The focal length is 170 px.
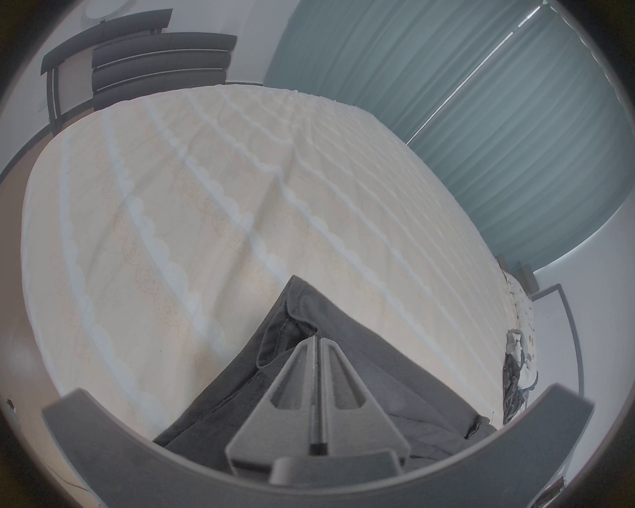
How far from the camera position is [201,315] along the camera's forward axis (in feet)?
0.343

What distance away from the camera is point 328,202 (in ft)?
0.746

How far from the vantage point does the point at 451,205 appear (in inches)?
27.11

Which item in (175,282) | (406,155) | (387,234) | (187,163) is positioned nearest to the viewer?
(175,282)

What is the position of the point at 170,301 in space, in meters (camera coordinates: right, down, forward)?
(-0.106, 0.034, 0.098)

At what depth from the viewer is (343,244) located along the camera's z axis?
0.672ft

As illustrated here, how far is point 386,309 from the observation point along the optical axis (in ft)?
0.628

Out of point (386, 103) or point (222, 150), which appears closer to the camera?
point (222, 150)

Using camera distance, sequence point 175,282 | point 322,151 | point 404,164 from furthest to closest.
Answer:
point 404,164
point 322,151
point 175,282

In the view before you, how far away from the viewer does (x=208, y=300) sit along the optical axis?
11.1 cm

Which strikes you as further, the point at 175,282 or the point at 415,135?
the point at 415,135

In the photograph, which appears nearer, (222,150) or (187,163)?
(187,163)

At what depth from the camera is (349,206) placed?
0.805ft

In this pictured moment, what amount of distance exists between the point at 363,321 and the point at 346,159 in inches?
12.19

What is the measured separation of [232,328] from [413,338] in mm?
212

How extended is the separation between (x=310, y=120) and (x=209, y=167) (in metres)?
0.313

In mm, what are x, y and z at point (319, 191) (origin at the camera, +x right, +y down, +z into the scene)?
(3, -88, 230)

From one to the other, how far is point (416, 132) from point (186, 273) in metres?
1.587

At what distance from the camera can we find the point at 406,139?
1108 mm

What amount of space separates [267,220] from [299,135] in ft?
0.728

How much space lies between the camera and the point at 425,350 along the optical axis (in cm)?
19.2

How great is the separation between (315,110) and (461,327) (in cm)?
65.9

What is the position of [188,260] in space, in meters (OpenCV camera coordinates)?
(-0.102, 0.005, 0.116)
